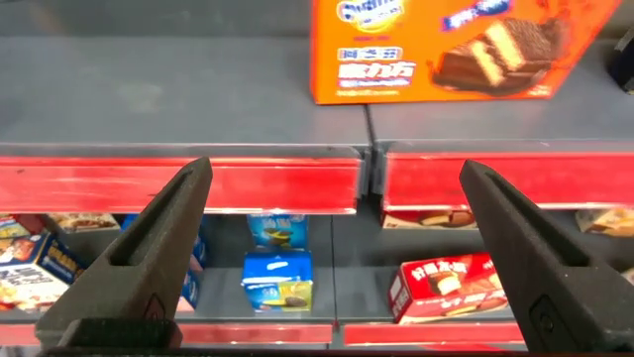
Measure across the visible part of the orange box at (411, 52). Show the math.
Real span ≈ 17.8 cm
Opposite edges: (311, 52), (584, 52)
Apparent span = 584 - 311 = 273 px
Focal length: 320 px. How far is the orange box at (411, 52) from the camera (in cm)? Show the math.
Depth = focal length · real span / apparent span = 320 · 17.8 / 273 = 20.9 cm
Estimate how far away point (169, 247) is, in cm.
8.6
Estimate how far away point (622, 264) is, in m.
0.57
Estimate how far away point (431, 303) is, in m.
0.47
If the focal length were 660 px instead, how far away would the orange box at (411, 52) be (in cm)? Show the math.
Depth = focal length · real span / apparent span = 660 · 17.8 / 273 = 43.0 cm
